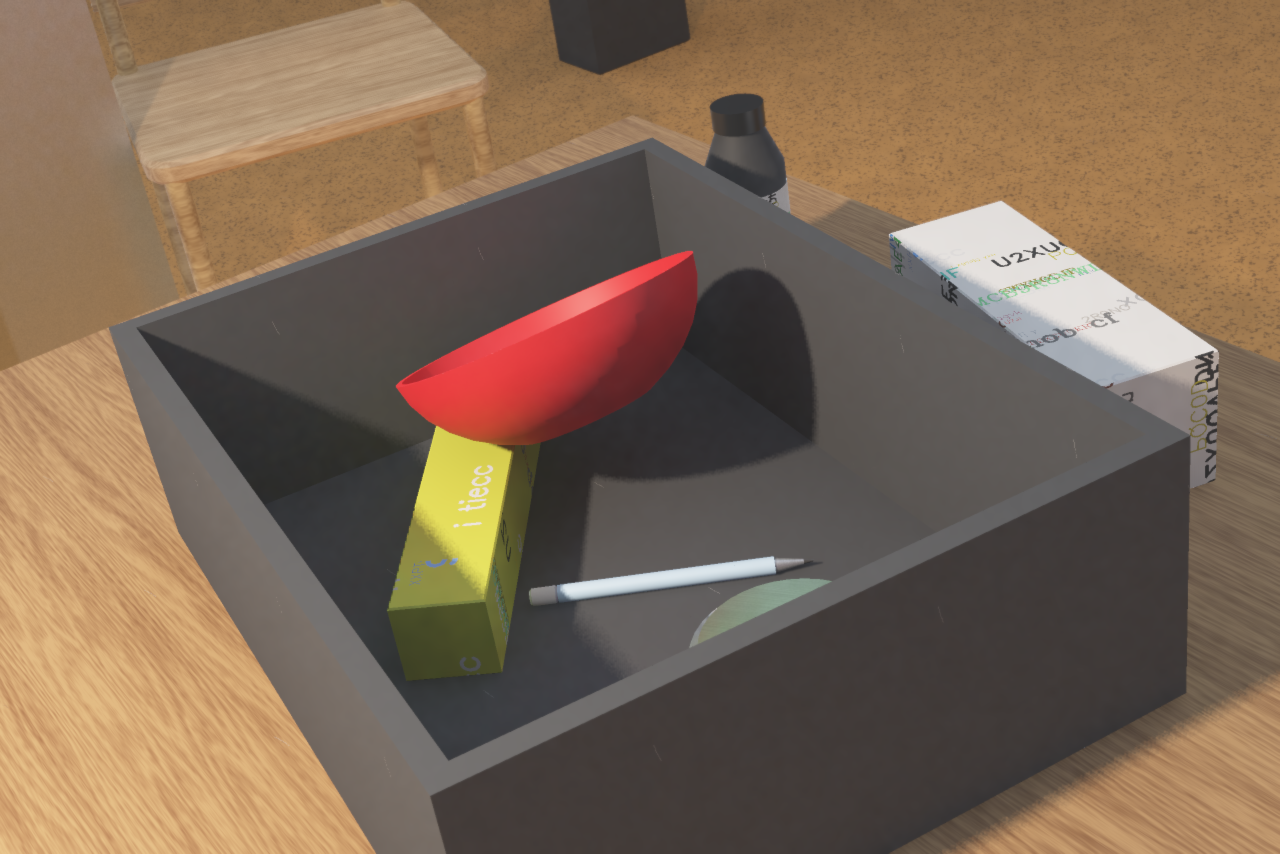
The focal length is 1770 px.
**distance from camera to point (1160, 581)? I need it in mm.**
Approx. 660 mm.

**point (1199, 826) vs point (544, 271), which is further away**
Point (544, 271).

**What distance separates the box located at (462, 558) from the camera? I need it in mm.**
Approx. 773 mm.

**Find the depth of the bowl located at (563, 359). I need it in mm.**
Approx. 760 mm.

**Is it point (443, 713) or point (371, 135) that's farther from the camera?**
Point (371, 135).

**Could you estimate how far the pen located at (662, 580) is from the camera? I need it in mm.**
Approx. 795 mm.

**Say how far the box located at (462, 558) is from the pen located at (662, 580). I need it in mm.**
Approx. 91 mm.

